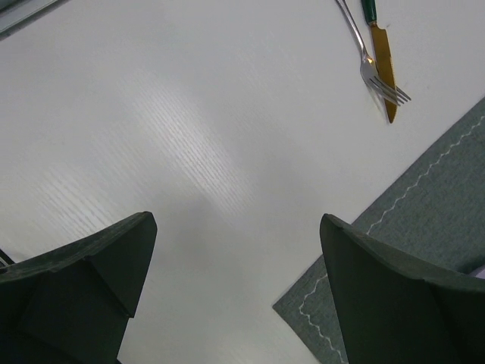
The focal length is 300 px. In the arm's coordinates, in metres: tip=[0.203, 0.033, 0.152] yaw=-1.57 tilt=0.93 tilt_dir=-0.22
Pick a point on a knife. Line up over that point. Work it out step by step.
Knife: pixel (380, 34)
Going straight down, the gripper lands at: (200, 202)
Offset right in the image ≈ 0.199 m
Offset up in the image ≈ 0.190 m
Image right, in the arm's axes = (cos(yaw), sin(yaw)) = (cos(-1.57), sin(-1.57)) = (0.001, -1.000)
Image up, in the arm's axes = (-sin(yaw), cos(yaw)) = (1.000, 0.001)
Move = offset right × image right + offset up × image up = 0.199 × (0.001, -1.000) + 0.190 × (1.000, 0.001) = (0.190, -0.199) m
Goal = tip + move = (0.203, 0.033) + (0.190, -0.199) = (0.393, -0.166) m
Length of the move = √(0.190² + (-0.199)²) = 0.275 m
Lined up before the move (within 0.02 m)? 0.275 ≥ 0.02, so no
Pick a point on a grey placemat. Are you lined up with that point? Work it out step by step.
Grey placemat: pixel (430, 215)
Going straight down, the gripper lands at: (200, 202)
Offset right in the image ≈ 0.286 m
Offset up in the image ≈ -0.018 m
Image right, in the arm's axes = (cos(yaw), sin(yaw)) = (cos(-1.57), sin(-1.57)) = (0.001, -1.000)
Image up, in the arm's axes = (-sin(yaw), cos(yaw)) = (1.000, 0.001)
Move = offset right × image right + offset up × image up = 0.286 × (0.001, -1.000) + (-0.018) × (1.000, 0.001) = (-0.018, -0.286) m
Goal = tip + move = (0.203, 0.033) + (-0.018, -0.286) = (0.185, -0.253) m
Length of the move = √((-0.018)² + (-0.286)²) = 0.287 m
Lined up (within 0.02 m)? 0.287 ≥ 0.02, so no
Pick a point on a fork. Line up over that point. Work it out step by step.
Fork: pixel (369, 73)
Going straight down, the gripper lands at: (200, 202)
Offset right in the image ≈ 0.192 m
Offset up in the image ≈ 0.147 m
Image right, in the arm's axes = (cos(yaw), sin(yaw)) = (cos(-1.57), sin(-1.57)) = (0.001, -1.000)
Image up, in the arm's axes = (-sin(yaw), cos(yaw)) = (1.000, 0.001)
Move = offset right × image right + offset up × image up = 0.192 × (0.001, -1.000) + 0.147 × (1.000, 0.001) = (0.147, -0.192) m
Goal = tip + move = (0.203, 0.033) + (0.147, -0.192) = (0.350, -0.159) m
Length of the move = √(0.147² + (-0.192)²) = 0.242 m
Lined up before the move (within 0.02 m)? 0.242 ≥ 0.02, so no
